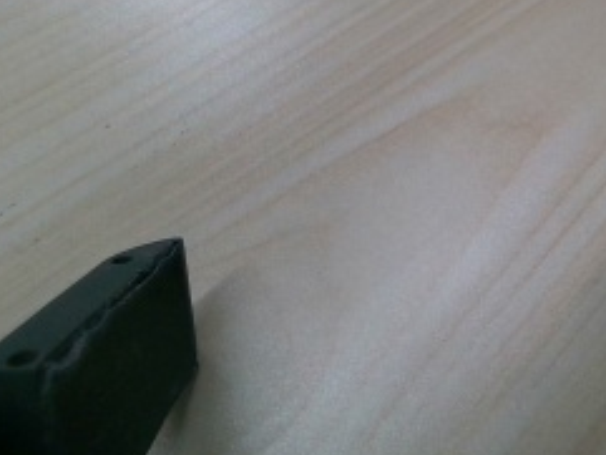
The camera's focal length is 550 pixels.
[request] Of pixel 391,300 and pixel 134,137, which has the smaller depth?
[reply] pixel 391,300
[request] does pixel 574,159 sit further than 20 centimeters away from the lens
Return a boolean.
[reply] false
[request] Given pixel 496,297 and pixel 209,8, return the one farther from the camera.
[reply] pixel 209,8
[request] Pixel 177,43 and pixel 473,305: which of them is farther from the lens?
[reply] pixel 177,43
